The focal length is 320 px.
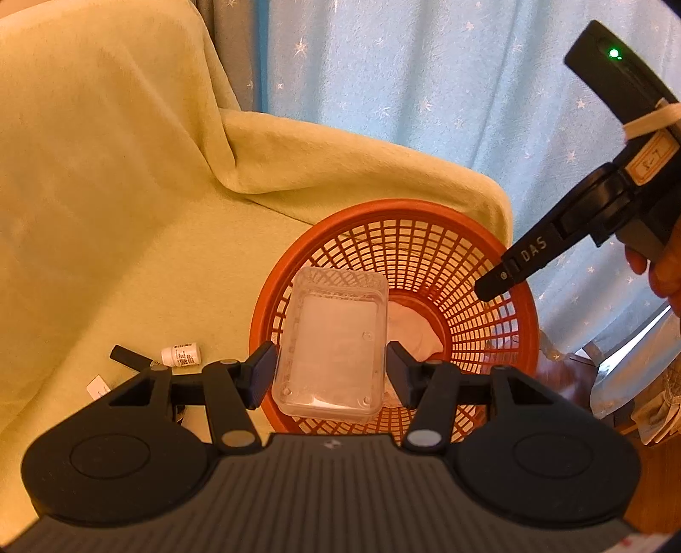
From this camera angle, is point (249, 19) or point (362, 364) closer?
point (362, 364)

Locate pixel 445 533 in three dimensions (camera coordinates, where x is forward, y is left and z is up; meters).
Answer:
(0.037, -0.018, -0.040)

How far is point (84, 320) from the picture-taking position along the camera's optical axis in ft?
1.122

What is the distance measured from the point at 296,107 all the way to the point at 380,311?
1.715 ft

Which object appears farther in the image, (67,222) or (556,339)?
(556,339)

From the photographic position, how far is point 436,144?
0.544m

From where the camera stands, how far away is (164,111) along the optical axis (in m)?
0.364

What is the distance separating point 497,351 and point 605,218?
0.529 feet

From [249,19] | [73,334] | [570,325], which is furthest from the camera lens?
[570,325]

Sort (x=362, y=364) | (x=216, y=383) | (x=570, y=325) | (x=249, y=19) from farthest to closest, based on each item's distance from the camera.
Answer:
(x=570, y=325) → (x=249, y=19) → (x=362, y=364) → (x=216, y=383)

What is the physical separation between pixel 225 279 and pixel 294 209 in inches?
7.05

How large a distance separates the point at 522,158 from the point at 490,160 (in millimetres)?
69

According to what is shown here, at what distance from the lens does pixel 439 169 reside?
436 mm

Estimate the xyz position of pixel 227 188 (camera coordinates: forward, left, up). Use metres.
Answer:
(0.529, 0.184, 0.158)

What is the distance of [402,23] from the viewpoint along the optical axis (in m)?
0.400

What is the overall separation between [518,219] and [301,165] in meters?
0.473

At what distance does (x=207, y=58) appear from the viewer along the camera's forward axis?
425 millimetres

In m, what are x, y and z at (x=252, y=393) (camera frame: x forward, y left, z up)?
(0.097, 0.026, -0.037)

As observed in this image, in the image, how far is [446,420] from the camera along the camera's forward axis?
6.8 cm

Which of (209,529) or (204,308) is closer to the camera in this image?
(209,529)

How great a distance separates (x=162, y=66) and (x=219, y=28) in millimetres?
186

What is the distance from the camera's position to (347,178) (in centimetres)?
47.9

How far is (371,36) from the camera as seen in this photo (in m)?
0.429
